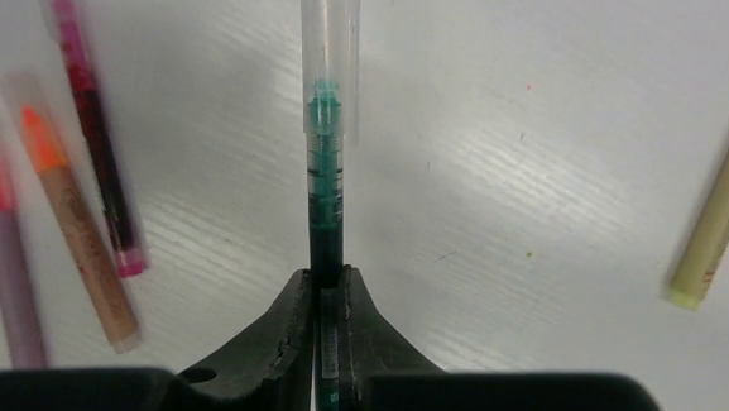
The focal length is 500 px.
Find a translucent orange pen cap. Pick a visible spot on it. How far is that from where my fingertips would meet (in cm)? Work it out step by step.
Where the fingertips would meet: at (328, 281), depth ≈ 14.9 cm
Translucent orange pen cap: at (22, 91), depth ≈ 19.6 cm
Ahead = object depth − fingertip depth = 19.6 − 14.9 = 4.7 cm
Right of the fingertips ≈ -12.3 cm
Down from the fingertips ≈ -6.9 cm
Straight-line distance = √(ahead² + right² + down²) = √(4.7² + (-12.3)² + (-6.9)²) = 14.9 cm
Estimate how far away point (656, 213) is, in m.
0.198
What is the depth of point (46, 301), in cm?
20.8
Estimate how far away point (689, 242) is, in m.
0.200
